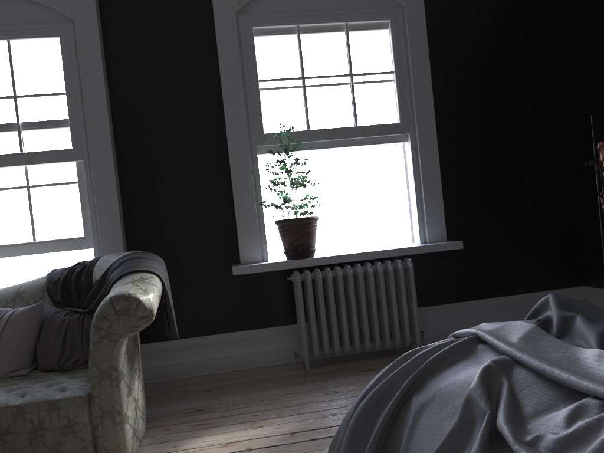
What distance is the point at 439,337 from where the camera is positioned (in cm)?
477

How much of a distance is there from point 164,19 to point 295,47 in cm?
113

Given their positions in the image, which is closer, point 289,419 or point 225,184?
point 289,419

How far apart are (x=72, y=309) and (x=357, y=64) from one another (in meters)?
3.04

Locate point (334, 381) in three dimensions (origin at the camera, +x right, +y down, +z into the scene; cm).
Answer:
(25, 109, 394)

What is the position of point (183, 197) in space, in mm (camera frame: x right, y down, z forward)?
(-1011, -339, 4473)

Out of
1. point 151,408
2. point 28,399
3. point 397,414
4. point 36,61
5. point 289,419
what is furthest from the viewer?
point 36,61

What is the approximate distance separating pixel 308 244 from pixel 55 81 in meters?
2.44

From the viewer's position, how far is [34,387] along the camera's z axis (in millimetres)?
2933

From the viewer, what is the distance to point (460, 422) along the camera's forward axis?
5.02 ft

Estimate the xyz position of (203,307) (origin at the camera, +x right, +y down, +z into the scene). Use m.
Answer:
(-0.85, 0.61, 4.51)

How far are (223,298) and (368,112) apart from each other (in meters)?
2.07

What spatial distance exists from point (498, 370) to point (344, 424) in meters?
0.72

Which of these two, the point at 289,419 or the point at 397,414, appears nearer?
the point at 397,414

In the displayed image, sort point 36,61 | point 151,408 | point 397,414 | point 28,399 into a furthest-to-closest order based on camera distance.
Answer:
point 36,61, point 151,408, point 28,399, point 397,414

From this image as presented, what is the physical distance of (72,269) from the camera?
146 inches

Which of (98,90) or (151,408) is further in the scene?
(98,90)

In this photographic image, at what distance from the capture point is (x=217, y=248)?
452 cm

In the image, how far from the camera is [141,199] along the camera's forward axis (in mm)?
4424

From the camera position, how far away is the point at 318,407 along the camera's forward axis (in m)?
3.43

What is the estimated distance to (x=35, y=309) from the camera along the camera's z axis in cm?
334

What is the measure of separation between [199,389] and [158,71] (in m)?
2.65

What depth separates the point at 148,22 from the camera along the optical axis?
441 centimetres
